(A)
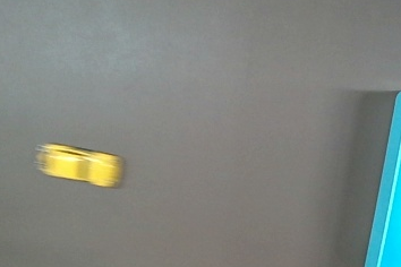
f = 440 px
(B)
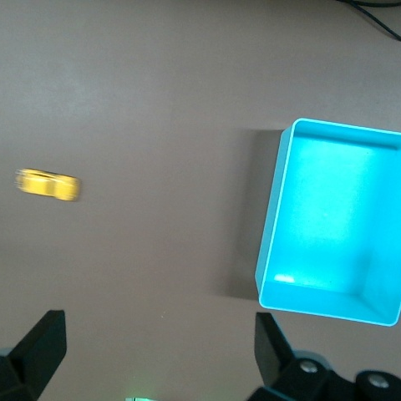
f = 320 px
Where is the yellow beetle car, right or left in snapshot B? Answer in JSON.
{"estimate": "left"}
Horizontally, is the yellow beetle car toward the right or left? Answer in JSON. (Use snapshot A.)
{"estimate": "left"}
